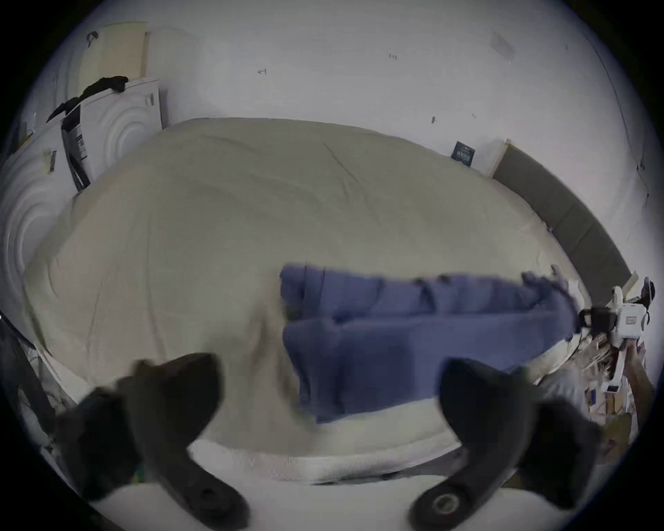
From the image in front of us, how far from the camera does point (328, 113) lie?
839 millimetres

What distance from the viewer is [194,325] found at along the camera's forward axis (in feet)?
0.466

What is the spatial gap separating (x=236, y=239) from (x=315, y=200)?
13.5 cm

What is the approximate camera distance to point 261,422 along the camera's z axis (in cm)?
10.7

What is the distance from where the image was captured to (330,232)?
248 mm

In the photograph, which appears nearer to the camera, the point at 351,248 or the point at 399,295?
the point at 399,295

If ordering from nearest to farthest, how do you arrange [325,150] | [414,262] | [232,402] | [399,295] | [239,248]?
[232,402] < [399,295] < [239,248] < [414,262] < [325,150]

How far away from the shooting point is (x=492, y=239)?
1.171 feet

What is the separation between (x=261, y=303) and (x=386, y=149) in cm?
69.1

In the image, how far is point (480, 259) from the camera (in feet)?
0.945

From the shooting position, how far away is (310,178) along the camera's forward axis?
331 millimetres

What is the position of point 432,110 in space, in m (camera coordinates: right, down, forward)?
(0.576, -0.898, 0.795)

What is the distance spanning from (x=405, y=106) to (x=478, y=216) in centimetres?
84.6

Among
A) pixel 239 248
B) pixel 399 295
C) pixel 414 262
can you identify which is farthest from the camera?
pixel 414 262

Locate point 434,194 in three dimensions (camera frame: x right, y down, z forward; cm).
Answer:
(24.8, -17.6, 41.5)

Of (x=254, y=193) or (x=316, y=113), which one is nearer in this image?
(x=254, y=193)

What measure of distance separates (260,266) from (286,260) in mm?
29

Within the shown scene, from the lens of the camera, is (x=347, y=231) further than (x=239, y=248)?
Yes

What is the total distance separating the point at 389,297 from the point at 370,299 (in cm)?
1.8

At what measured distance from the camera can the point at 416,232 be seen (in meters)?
0.288

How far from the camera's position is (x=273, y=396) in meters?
0.122

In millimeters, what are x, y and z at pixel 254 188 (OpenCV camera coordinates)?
(-126, -125, 284)

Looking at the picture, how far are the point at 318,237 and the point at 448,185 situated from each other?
511mm
